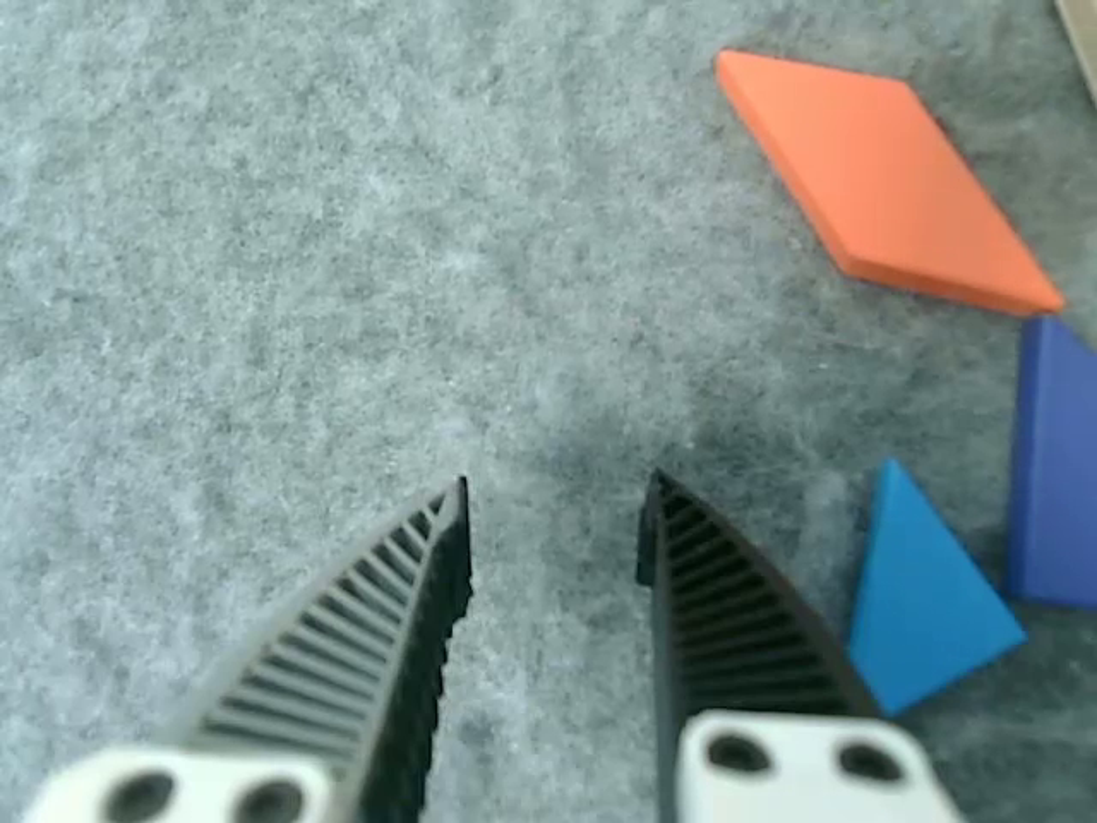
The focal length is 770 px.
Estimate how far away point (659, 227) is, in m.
0.154
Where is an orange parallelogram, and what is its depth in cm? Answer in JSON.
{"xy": [904, 218], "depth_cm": 13.4}
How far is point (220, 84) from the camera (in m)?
0.184
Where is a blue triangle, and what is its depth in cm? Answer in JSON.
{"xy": [931, 621], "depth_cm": 12.6}
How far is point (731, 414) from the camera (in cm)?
14.6
